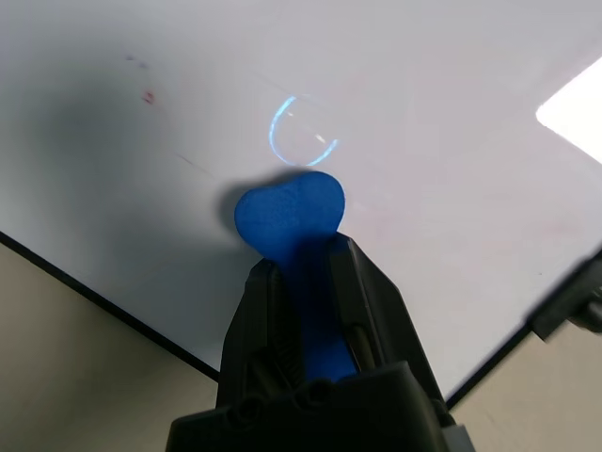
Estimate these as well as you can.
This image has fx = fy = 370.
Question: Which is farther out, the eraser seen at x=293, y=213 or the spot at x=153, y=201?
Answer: the spot at x=153, y=201

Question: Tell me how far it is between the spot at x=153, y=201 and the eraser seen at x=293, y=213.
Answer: about 0.062 m

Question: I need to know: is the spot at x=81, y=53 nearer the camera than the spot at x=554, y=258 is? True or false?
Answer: true

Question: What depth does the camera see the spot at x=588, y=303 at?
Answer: about 0.162 m

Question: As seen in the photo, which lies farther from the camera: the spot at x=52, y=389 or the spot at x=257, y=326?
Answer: the spot at x=52, y=389

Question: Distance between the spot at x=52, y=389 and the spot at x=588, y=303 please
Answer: about 0.245 m

